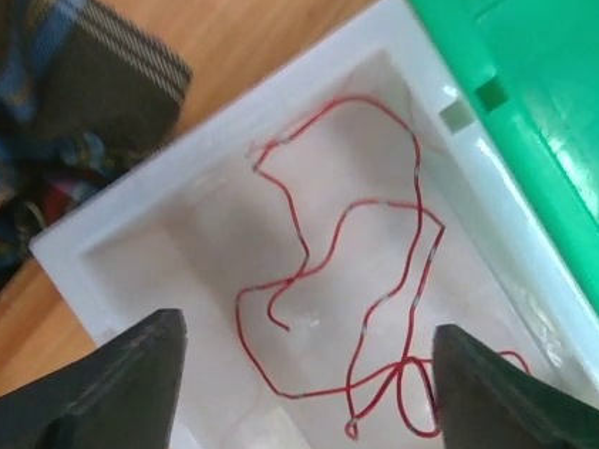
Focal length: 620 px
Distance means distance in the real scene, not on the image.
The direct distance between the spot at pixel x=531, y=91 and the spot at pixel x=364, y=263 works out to 3.5 in.
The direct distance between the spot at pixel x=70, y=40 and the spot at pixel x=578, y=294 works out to 5.9 in.
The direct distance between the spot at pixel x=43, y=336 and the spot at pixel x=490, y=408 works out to 8.5 in.
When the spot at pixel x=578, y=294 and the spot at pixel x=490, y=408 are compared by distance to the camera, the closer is the spot at pixel x=490, y=408.
